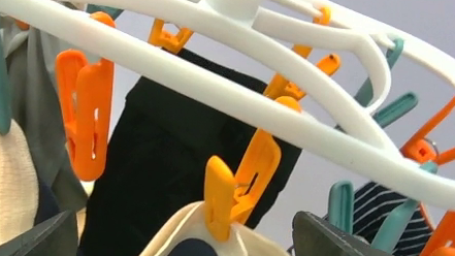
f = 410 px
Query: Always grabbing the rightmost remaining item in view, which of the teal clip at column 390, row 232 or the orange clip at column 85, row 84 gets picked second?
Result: the orange clip
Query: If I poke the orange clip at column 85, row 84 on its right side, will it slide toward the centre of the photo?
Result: no
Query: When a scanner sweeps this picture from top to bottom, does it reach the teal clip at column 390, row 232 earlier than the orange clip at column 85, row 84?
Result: no
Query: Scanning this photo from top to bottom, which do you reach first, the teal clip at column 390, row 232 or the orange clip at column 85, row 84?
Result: the orange clip
